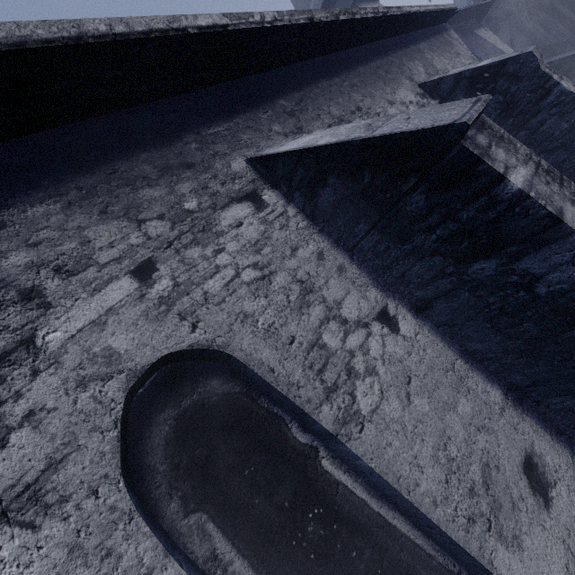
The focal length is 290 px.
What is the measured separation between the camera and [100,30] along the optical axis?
1798 mm

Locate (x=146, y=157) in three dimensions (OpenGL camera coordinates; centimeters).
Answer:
(-111, 102, -227)

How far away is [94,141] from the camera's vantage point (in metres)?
2.16

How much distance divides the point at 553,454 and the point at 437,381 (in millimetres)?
1183

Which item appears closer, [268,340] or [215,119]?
[268,340]

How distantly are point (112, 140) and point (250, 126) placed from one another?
128 cm

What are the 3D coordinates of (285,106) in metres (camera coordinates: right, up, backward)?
(-0.03, 2.06, -3.28)

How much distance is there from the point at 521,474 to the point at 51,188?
391cm

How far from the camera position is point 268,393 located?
1.98 meters

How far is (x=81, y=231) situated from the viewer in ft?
5.99

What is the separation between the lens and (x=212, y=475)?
1765mm

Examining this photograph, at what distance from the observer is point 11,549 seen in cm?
116

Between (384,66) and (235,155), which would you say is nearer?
(235,155)

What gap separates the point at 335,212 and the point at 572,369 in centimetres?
208

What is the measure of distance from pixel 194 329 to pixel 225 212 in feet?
3.27

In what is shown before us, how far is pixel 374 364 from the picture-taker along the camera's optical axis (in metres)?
2.15

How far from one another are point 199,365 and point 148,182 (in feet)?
4.63

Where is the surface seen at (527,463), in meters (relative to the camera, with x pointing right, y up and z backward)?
(1.87, -1.37, -2.24)

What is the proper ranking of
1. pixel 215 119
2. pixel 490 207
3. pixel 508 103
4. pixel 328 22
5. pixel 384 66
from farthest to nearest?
1. pixel 384 66
2. pixel 508 103
3. pixel 328 22
4. pixel 215 119
5. pixel 490 207

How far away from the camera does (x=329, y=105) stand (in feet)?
11.9

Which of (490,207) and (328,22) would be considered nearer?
(490,207)

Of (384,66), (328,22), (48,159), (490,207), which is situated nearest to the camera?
(490,207)

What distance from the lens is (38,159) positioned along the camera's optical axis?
1941 millimetres
